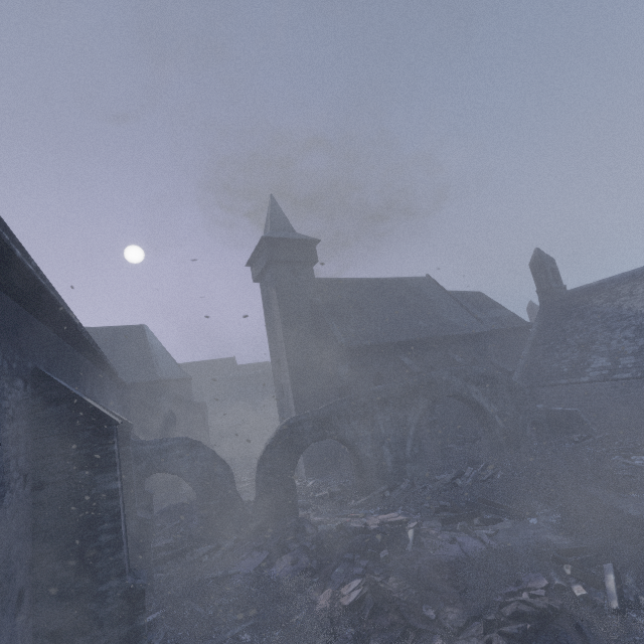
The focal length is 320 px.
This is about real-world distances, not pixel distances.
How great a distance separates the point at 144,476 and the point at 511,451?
16.8 m

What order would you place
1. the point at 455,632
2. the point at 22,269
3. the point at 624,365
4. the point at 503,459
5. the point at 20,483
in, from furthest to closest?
the point at 624,365 → the point at 503,459 → the point at 455,632 → the point at 20,483 → the point at 22,269

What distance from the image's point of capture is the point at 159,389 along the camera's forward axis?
2203 cm

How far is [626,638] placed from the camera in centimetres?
527

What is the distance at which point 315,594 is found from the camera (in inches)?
306

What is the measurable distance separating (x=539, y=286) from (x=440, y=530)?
23192mm

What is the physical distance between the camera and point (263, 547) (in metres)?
10.3

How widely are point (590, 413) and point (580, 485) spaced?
1056cm

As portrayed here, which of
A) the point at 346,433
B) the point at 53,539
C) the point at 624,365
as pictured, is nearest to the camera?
the point at 53,539

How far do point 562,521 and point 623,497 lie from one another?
3.17 meters

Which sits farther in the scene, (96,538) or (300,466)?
(300,466)

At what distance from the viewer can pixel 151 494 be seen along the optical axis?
12969 millimetres

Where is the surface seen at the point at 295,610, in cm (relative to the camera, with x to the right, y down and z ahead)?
(-61, 663, 740)

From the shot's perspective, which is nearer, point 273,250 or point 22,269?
point 22,269

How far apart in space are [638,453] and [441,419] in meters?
9.32

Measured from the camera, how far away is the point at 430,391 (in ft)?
51.7

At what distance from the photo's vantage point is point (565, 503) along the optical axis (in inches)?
392

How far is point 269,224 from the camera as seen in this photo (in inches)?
929

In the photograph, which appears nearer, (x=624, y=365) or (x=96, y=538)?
(x=96, y=538)

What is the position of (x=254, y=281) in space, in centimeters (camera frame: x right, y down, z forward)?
(-513, -308, 2430)

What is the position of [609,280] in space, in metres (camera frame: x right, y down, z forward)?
(20.10, -2.92, 22.53)

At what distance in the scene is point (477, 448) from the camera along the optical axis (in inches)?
685

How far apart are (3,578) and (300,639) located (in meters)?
5.10
